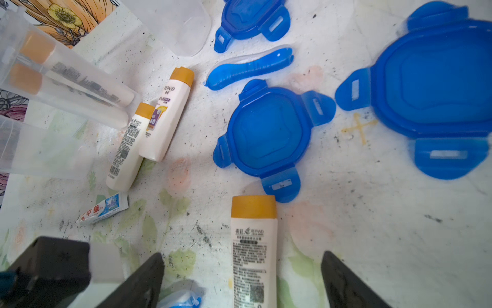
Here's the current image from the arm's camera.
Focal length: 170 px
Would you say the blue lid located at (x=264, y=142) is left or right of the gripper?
right
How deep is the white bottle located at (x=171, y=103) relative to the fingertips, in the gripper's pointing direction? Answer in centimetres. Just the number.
16
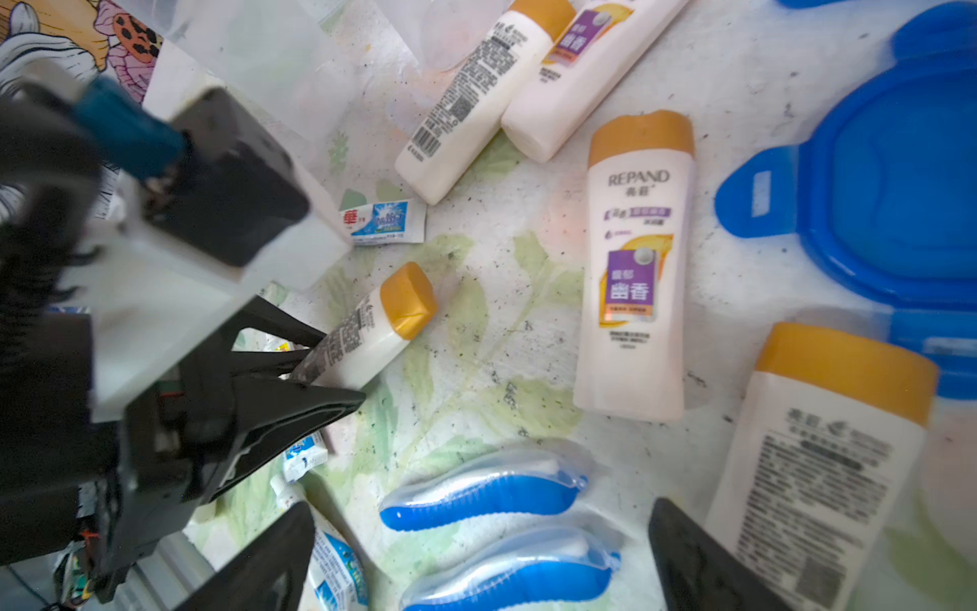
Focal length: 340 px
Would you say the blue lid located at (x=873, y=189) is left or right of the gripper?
right
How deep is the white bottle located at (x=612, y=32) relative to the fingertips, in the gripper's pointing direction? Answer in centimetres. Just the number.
13
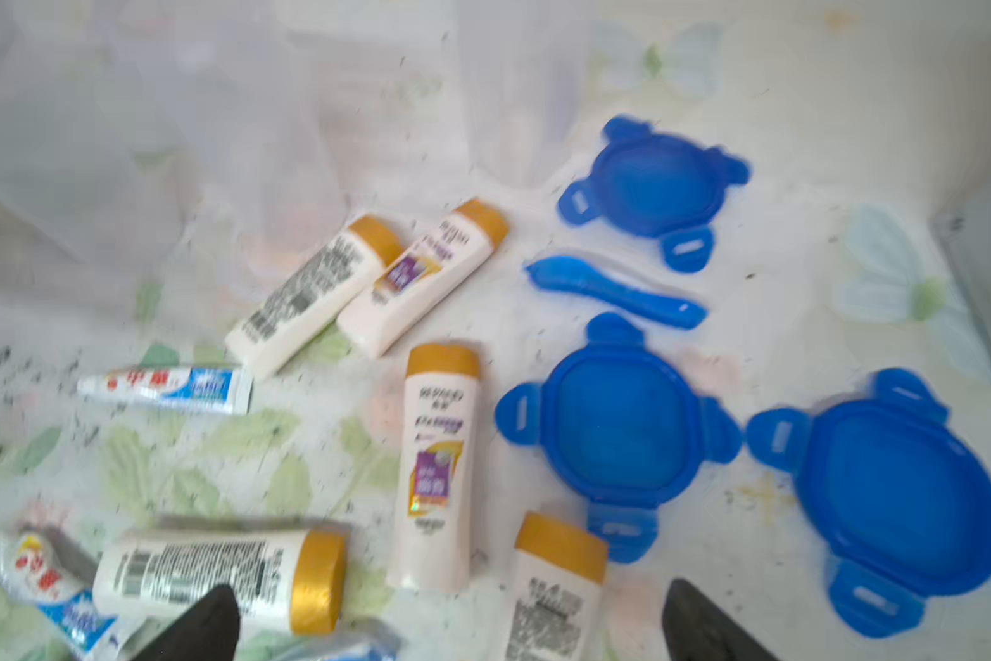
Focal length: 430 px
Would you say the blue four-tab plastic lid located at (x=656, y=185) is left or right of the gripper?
right
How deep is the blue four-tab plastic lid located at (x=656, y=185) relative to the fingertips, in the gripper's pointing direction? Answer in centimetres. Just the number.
25
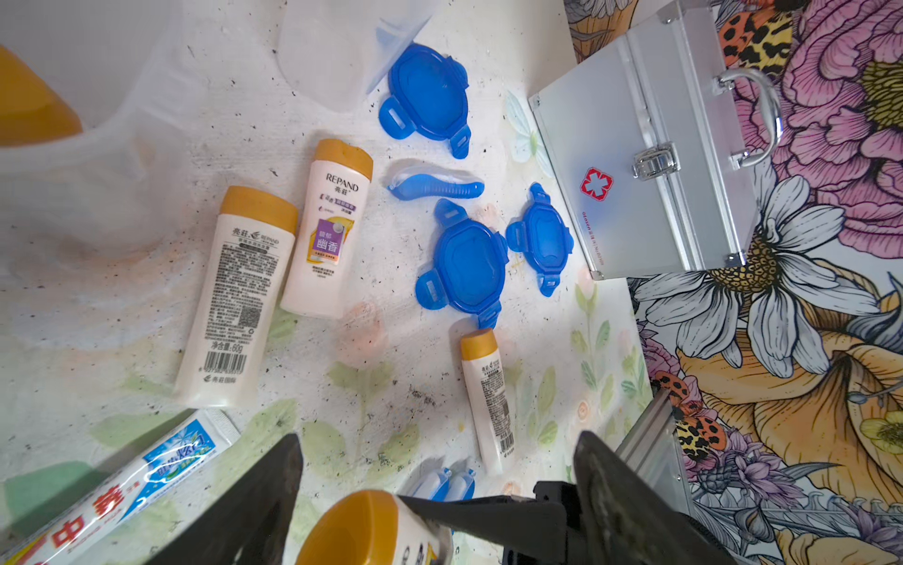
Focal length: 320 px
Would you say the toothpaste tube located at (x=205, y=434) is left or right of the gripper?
left
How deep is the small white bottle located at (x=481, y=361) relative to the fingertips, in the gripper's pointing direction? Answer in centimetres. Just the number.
16
